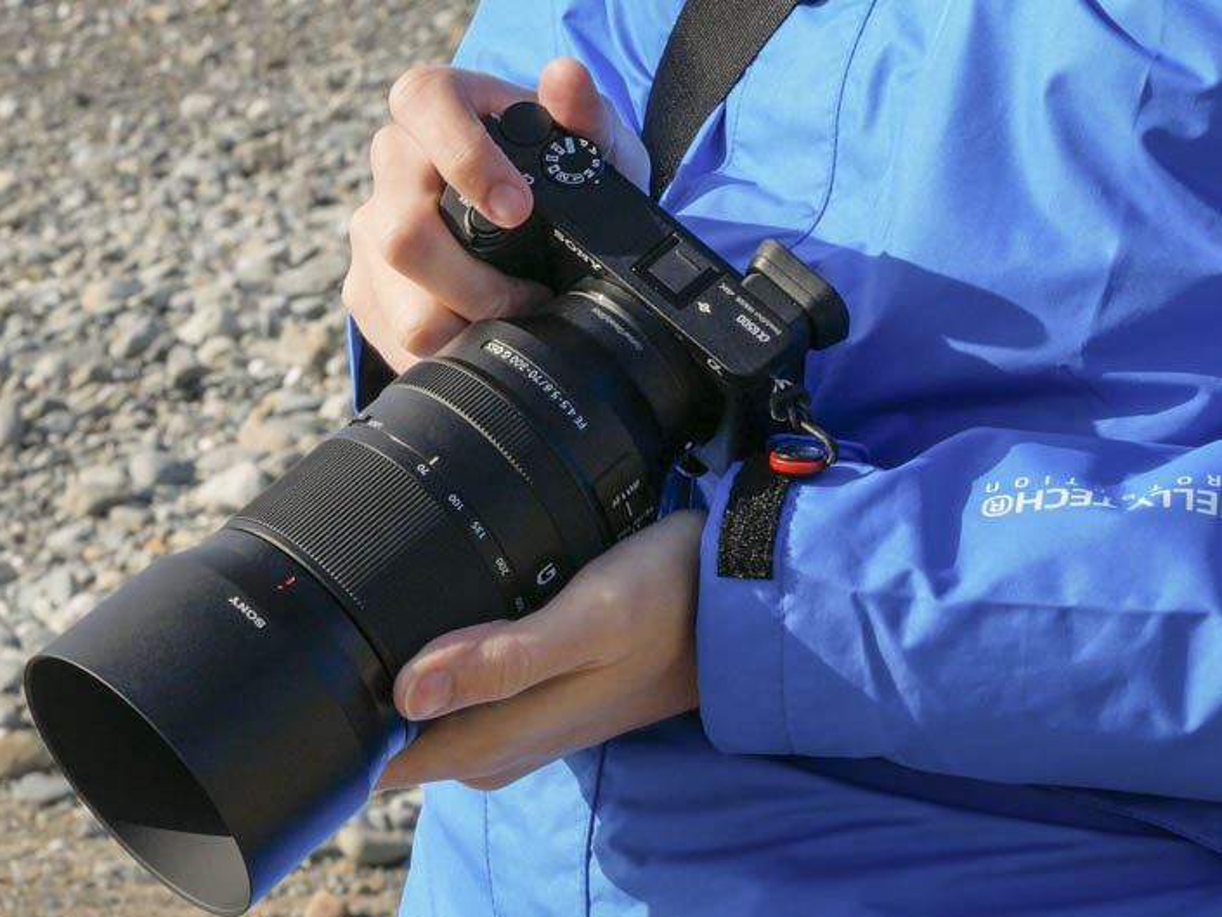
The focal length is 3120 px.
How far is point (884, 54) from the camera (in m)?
0.92
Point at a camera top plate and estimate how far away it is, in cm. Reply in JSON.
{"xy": [645, 255], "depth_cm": 97.3}
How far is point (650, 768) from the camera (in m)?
0.93
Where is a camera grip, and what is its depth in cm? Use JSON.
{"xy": [498, 240], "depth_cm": 98.7}
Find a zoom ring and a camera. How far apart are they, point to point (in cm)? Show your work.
Zoom ring: pixel (375, 550), depth ≈ 93.4 cm
Camera: pixel (416, 529), depth ≈ 93.5 cm
Difference in the image plane ≈ 1.4 cm
Depth difference = 93.5 − 93.4 = 0.1 cm
Total distance = √(difference in the image plane² + depth difference²) = √(1.4² + 0.1²) = 1.4 cm
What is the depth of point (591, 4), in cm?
100.7
